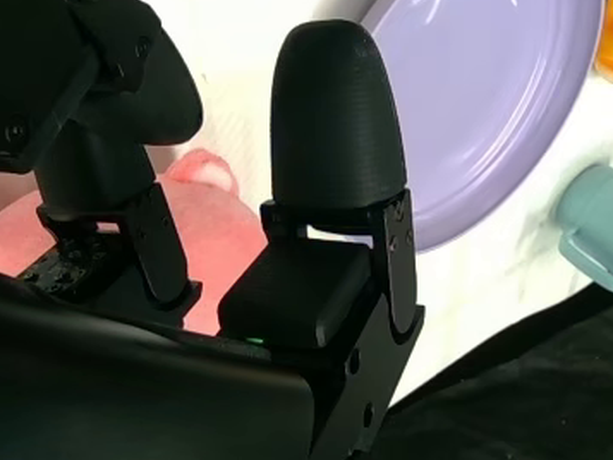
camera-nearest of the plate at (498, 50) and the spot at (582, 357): the plate at (498, 50)
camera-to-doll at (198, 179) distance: 261 millimeters
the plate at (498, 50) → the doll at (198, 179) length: 197 millimeters
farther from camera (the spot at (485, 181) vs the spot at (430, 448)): the spot at (430, 448)
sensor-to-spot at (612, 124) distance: 506 millimeters
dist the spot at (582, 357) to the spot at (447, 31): 835 millimeters
